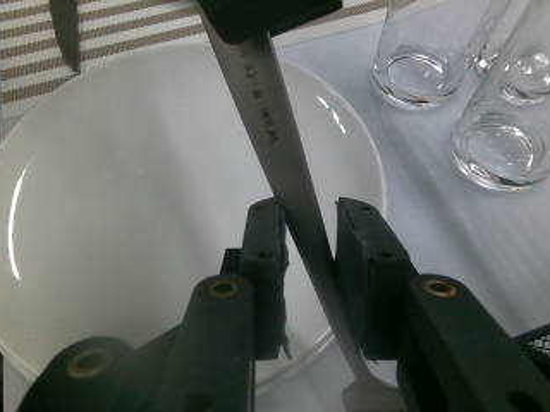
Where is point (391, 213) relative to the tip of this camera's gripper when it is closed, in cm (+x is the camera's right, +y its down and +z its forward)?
(5.4, -0.2, 9.1)

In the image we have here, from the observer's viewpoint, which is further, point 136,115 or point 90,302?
point 136,115

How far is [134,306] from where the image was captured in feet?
0.569

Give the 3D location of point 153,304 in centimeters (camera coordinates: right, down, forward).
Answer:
(-5.6, 4.6, 17.3)

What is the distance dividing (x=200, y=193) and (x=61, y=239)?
72mm

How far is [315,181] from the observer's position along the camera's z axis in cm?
20.1

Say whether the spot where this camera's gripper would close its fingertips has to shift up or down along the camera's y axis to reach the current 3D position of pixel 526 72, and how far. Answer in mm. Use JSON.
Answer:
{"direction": "up", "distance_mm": 63}

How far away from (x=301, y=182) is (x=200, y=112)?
164 millimetres

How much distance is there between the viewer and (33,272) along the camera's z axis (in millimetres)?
173

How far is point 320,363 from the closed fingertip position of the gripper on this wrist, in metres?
0.085

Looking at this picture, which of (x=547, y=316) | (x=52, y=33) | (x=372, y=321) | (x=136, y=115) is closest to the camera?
(x=372, y=321)

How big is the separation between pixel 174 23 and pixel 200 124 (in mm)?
113

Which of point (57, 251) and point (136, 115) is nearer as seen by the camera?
point (57, 251)

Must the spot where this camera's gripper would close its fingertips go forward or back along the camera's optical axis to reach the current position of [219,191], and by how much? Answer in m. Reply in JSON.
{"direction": "forward", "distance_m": 0.091}

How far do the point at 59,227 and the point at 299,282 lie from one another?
0.407 ft

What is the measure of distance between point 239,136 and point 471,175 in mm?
135

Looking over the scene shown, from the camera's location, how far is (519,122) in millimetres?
172

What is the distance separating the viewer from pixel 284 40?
0.273 meters

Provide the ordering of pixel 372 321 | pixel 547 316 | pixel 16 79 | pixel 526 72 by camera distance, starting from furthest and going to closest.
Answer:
pixel 16 79 → pixel 547 316 → pixel 526 72 → pixel 372 321

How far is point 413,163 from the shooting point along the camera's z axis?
0.719ft

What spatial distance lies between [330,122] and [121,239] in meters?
0.129

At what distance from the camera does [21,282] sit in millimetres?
168

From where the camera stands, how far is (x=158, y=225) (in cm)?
19.4

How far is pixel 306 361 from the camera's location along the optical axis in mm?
146

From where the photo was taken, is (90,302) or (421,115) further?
(421,115)

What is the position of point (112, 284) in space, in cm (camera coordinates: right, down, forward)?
(-7.8, 3.7, 17.9)

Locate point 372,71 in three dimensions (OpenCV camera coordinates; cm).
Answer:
(6.7, -9.3, 25.7)
